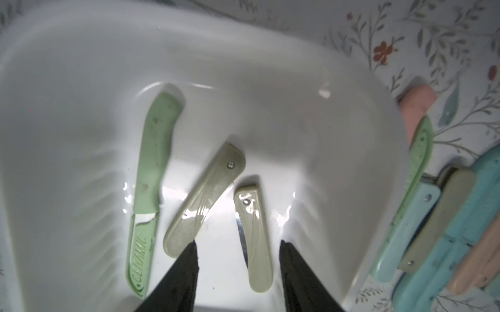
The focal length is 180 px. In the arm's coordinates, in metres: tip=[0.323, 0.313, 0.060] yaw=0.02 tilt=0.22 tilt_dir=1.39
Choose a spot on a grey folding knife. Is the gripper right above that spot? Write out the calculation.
Grey folding knife: at (206, 199)
Spot straight below the gripper: (240, 204)
Gap right in the picture ≈ -0.027 m
Gap up in the picture ≈ 0.004 m
Picture right, in the arm's axes = (cos(yaw), sin(yaw)) = (cos(0.02), sin(0.02)) = (1.000, 0.020)
Picture up, in the arm's axes = (-sin(yaw), cos(yaw)) = (-0.020, 1.000)
Move = gap right · picture right + gap up · picture up = -0.027 · (1.000, 0.020) + 0.004 · (-0.020, 1.000) = (-0.027, 0.003) m
Goal = tip + move = (0.323, 0.313) + (-0.027, 0.003) = (0.296, 0.316) m
Distance to move = √((-0.027)² + 0.003²) = 0.027 m
Lined up (within 0.02 m)? 0.027 ≥ 0.02, so no
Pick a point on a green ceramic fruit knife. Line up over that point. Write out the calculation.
Green ceramic fruit knife: at (151, 150)
Spot straight below the gripper: (240, 204)
Gap right in the picture ≈ -0.062 m
Gap up in the picture ≈ 0.043 m
Picture right, in the arm's axes = (cos(yaw), sin(yaw)) = (cos(0.02), sin(0.02)) = (1.000, 0.020)
Picture up, in the arm's axes = (-sin(yaw), cos(yaw)) = (-0.020, 1.000)
Move = gap right · picture right + gap up · picture up = -0.062 · (1.000, 0.020) + 0.043 · (-0.020, 1.000) = (-0.063, 0.042) m
Goal = tip + move = (0.323, 0.313) + (-0.063, 0.042) = (0.260, 0.355) m
Distance to move = √((-0.063)² + 0.042²) = 0.076 m
Already lined up (within 0.02 m)? 0.076 ≥ 0.02, so no
